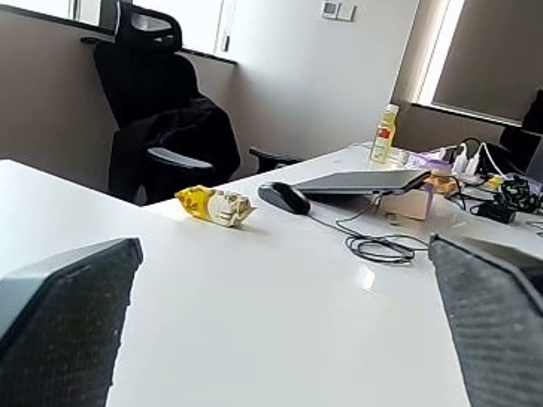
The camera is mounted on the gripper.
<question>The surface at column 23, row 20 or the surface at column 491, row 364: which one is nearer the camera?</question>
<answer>surface at column 491, row 364</answer>
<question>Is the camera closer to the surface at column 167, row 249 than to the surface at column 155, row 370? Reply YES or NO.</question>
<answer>NO.</answer>
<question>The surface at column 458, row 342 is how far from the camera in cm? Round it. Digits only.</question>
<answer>9</answer>
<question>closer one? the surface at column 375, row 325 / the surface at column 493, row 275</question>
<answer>surface at column 493, row 275</answer>
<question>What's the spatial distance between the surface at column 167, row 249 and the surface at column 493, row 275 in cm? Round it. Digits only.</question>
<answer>45</answer>
